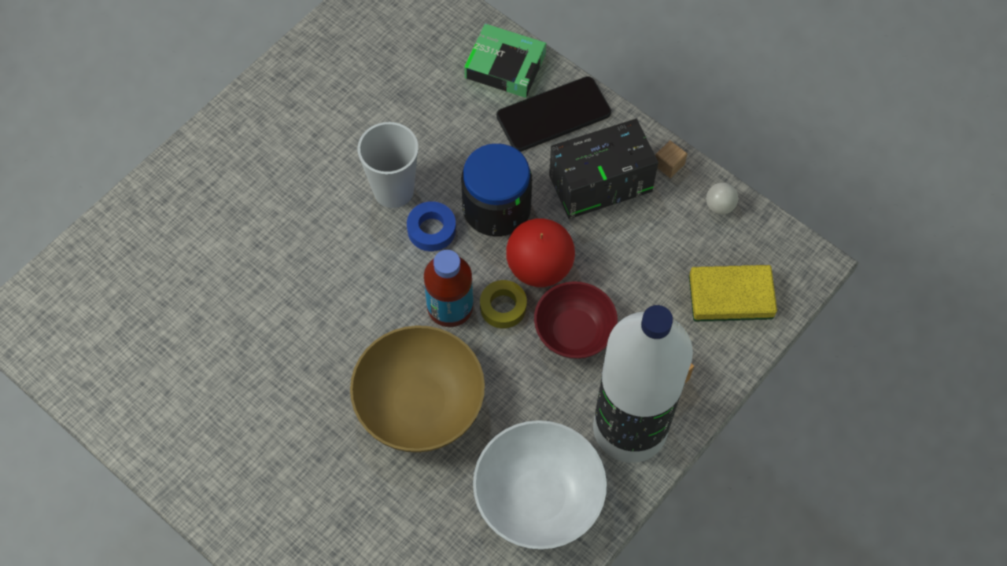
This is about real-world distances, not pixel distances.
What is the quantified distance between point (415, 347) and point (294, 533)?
0.259 m

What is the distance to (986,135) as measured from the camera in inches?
99.83

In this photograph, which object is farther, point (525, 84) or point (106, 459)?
point (525, 84)

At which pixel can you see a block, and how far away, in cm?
(670, 159), 175.8 cm

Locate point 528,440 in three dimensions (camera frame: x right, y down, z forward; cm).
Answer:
(2.9, 18.2, 159.8)

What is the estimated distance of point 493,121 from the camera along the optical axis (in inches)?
71.48

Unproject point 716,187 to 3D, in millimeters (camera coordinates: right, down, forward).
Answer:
(266, -120, 1732)

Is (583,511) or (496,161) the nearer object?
(583,511)

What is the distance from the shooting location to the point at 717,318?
168.4 centimetres

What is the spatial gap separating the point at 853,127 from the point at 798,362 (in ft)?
1.603

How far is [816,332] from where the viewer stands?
2364mm

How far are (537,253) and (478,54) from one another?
12.97 inches

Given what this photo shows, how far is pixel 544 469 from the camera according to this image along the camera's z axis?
160.5cm

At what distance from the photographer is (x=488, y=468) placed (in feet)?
5.185

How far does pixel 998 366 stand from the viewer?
7.667 ft

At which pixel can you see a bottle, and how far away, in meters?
(448, 289), 1.605 meters

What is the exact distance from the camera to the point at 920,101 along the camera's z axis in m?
2.568

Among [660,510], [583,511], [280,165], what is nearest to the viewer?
[583,511]

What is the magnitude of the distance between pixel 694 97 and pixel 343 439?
121.2cm
